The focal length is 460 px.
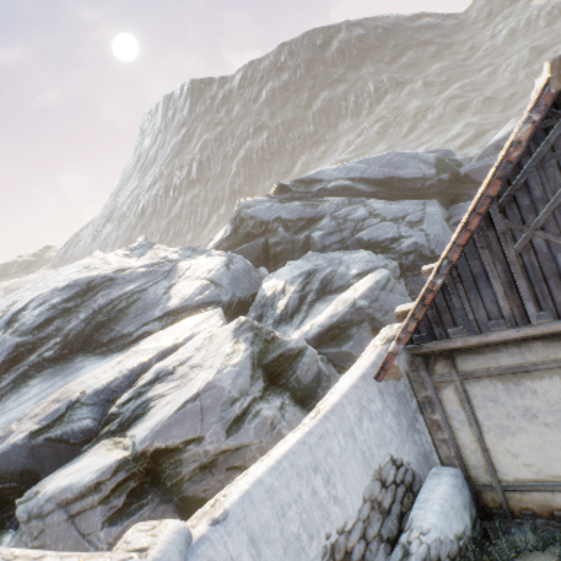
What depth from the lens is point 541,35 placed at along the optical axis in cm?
7506

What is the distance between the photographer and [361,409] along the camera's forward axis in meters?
6.97

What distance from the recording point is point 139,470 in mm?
8946

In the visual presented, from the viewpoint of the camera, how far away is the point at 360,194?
1031 inches

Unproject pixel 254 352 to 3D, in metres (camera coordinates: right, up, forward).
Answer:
(-0.68, -1.68, 10.99)

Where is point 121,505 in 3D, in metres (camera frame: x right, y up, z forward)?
(-3.04, -4.22, 8.64)

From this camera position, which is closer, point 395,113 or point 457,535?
point 457,535

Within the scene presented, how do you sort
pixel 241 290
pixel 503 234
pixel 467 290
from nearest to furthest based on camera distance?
pixel 503 234, pixel 467 290, pixel 241 290

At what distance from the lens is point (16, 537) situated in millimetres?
9802

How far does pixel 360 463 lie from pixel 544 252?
358cm

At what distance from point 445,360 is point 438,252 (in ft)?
48.5

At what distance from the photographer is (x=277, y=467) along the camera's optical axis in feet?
18.0

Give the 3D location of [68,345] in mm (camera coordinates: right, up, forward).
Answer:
(-8112, -2483, 16898)

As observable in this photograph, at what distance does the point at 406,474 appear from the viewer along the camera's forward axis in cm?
749

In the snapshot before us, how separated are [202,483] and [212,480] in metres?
0.21

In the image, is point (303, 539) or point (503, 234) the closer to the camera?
point (303, 539)

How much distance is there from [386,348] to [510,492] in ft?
8.61

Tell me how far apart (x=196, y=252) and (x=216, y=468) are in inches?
562

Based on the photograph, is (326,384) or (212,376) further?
(326,384)

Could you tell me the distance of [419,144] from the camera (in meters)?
64.0

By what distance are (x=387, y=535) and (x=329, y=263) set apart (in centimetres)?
1373

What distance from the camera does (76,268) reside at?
21958 millimetres

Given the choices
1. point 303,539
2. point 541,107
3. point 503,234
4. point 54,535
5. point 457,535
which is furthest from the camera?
point 54,535
